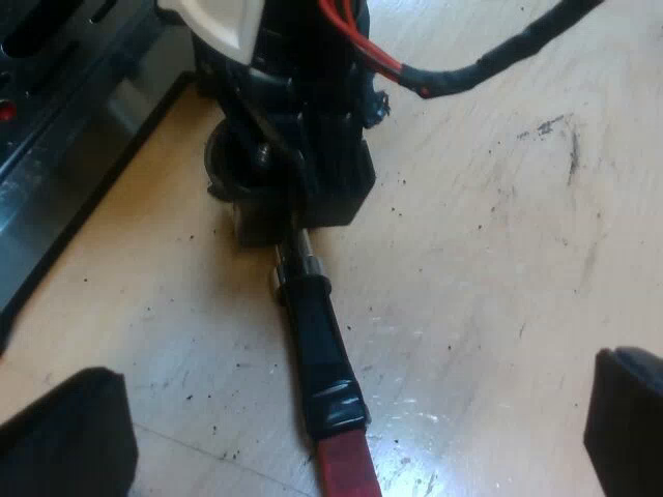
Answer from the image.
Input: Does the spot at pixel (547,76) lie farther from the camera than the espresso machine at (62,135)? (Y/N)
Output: Y
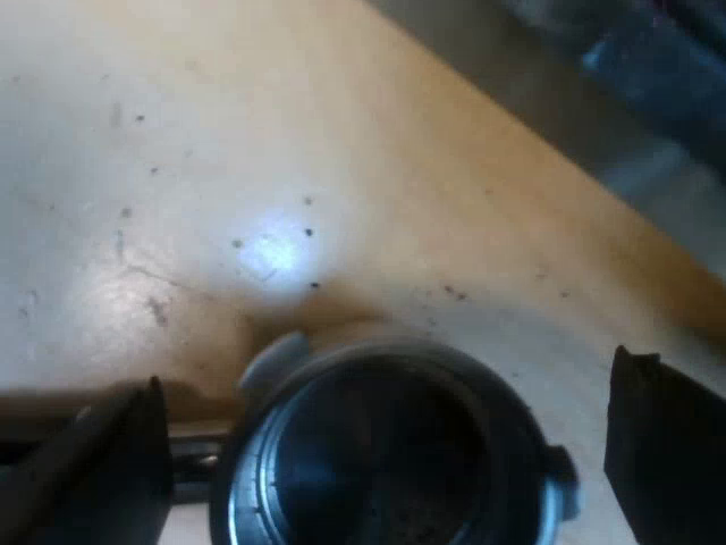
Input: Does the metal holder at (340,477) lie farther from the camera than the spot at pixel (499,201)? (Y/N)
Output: N
